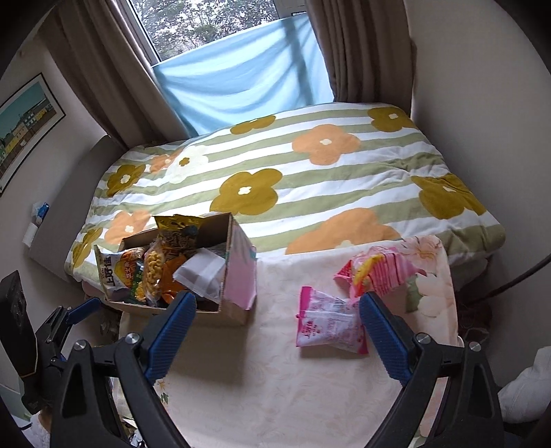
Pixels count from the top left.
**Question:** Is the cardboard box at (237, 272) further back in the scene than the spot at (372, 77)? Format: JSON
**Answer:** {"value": false}

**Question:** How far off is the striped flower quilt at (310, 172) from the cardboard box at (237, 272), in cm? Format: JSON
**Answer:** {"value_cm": 56.7}

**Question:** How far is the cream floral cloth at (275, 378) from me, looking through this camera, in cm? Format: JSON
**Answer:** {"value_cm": 28.4}

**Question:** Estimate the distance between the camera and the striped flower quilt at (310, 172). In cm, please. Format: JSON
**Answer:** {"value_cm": 77.0}

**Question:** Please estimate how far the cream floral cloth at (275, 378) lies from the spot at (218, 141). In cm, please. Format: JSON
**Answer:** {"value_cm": 112.2}

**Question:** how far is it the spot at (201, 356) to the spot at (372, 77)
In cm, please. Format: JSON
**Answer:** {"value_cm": 145.6}

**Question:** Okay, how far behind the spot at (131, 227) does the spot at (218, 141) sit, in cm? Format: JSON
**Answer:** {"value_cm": 20.2}

